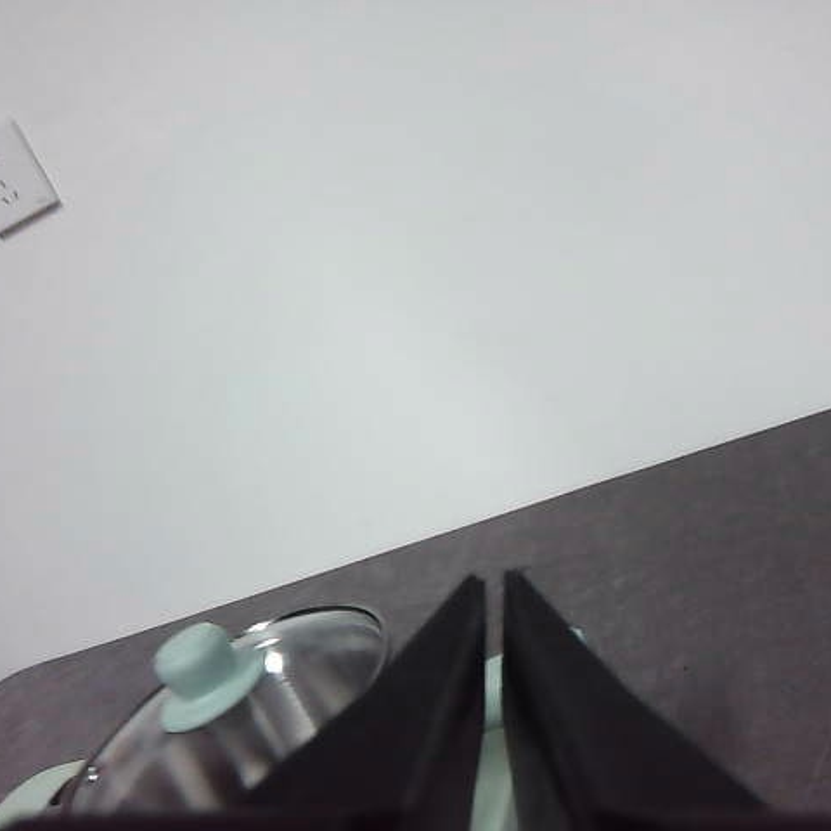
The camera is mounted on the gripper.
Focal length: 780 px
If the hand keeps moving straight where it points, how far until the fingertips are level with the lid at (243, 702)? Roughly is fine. 0.16 m.
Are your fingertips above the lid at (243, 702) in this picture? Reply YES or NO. YES.
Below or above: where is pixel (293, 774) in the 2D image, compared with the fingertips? Below.
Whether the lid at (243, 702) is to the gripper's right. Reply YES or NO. NO.
